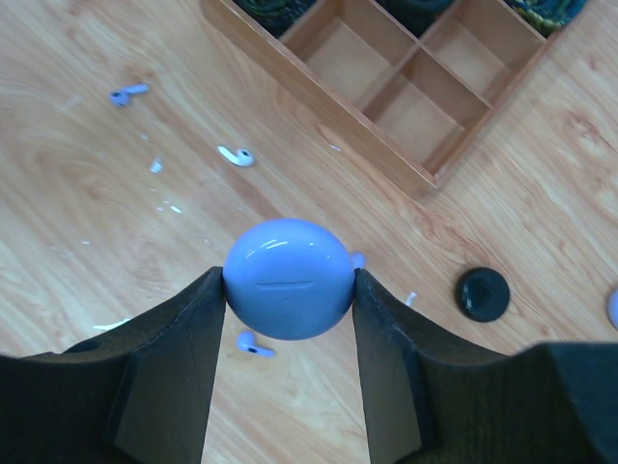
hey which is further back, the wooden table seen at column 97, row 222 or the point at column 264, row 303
the wooden table seen at column 97, row 222
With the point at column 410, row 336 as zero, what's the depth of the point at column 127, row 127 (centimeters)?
24.5 cm
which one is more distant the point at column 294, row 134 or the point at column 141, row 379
the point at column 294, row 134
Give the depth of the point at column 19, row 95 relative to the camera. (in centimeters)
32.1 cm
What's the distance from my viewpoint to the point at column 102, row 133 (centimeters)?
32.5 cm
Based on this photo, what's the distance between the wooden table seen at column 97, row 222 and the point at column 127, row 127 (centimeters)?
8.8 cm
